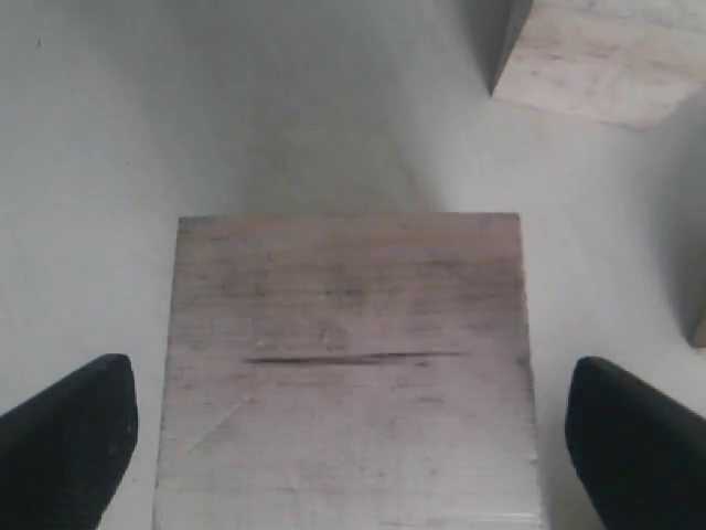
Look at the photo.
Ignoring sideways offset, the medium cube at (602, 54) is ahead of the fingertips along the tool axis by 78 mm.
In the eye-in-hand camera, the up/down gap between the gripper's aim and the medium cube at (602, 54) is 67 mm up.
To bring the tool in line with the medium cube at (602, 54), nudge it right.
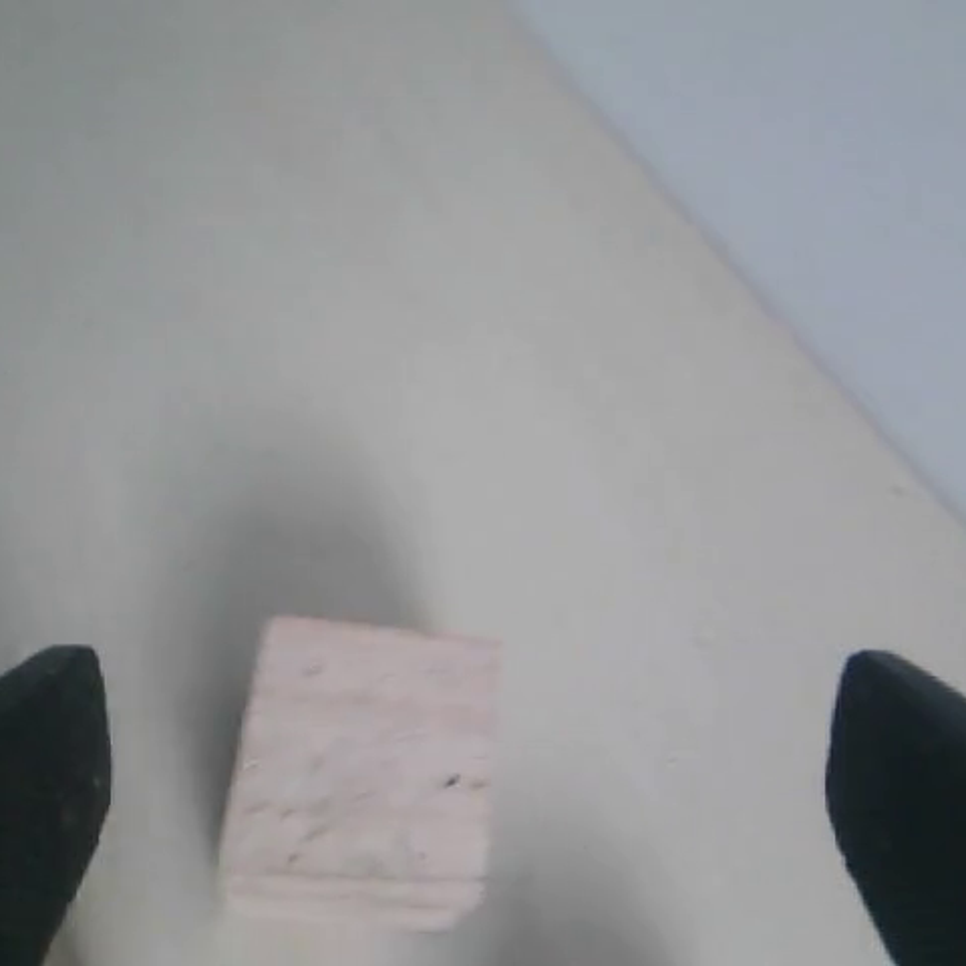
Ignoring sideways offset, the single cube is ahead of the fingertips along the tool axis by 85 mm.
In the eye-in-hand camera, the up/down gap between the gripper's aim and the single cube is 84 mm down.
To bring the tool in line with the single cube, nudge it left.
